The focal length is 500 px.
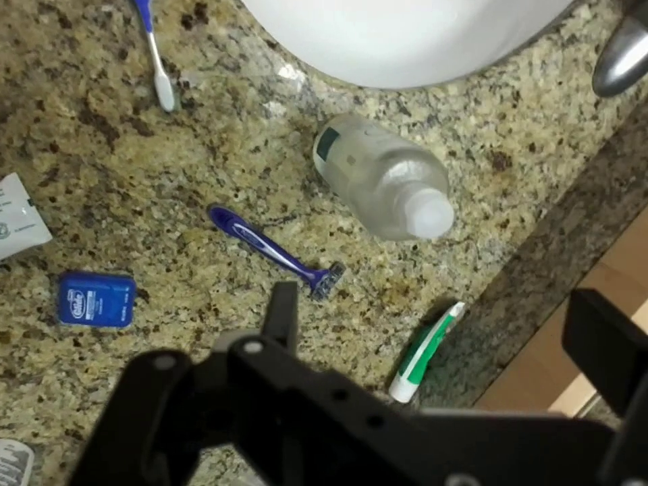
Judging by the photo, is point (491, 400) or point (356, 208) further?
point (491, 400)

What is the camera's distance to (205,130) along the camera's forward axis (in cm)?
36.3

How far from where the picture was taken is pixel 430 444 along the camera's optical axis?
7.5 cm

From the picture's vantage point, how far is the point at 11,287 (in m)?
0.378

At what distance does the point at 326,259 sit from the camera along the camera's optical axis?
428 mm

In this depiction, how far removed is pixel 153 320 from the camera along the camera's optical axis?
16.30 inches

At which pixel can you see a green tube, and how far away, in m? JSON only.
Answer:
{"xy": [423, 354], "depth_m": 0.465}

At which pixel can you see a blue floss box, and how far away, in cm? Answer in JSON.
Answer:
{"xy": [96, 299], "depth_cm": 37.8}

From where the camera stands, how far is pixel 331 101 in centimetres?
37.6

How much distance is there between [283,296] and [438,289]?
348 mm

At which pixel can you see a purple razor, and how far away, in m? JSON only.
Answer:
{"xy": [264, 244], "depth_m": 0.393}

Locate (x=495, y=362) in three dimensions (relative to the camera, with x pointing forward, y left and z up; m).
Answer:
(0.424, -0.149, -0.104)

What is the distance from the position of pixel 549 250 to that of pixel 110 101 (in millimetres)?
373

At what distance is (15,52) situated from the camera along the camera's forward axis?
1.053 ft

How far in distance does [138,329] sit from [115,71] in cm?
20.1

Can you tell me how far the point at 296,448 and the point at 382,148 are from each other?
210 mm

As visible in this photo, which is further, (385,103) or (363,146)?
(385,103)

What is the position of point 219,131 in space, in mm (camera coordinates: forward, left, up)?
(366, 76, 81)

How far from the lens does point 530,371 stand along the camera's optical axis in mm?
389

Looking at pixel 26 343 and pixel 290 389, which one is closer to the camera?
pixel 290 389
